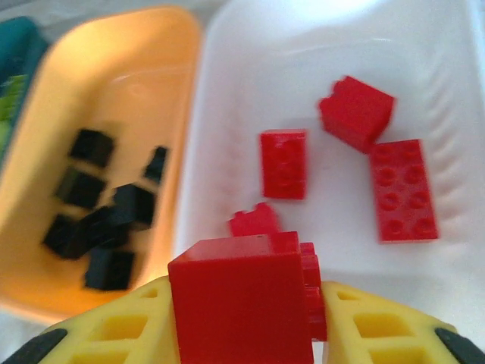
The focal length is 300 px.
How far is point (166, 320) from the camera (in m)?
0.066
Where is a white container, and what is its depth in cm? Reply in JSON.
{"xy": [275, 53], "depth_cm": 25.2}
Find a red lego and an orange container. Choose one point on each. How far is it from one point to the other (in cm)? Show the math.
Red lego: at (403, 199), depth: about 18.1 cm
Orange container: at (117, 77), depth: about 31.3 cm
Difference across the image: about 26.1 cm
Depth difference = 31.3 - 18.1 = 13.2 cm
Distance = sqrt(difference across the image^2 + depth difference^2) = sqrt(26.1^2 + 13.2^2) = 29.2 cm
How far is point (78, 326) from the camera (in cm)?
6.5
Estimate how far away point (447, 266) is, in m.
0.175
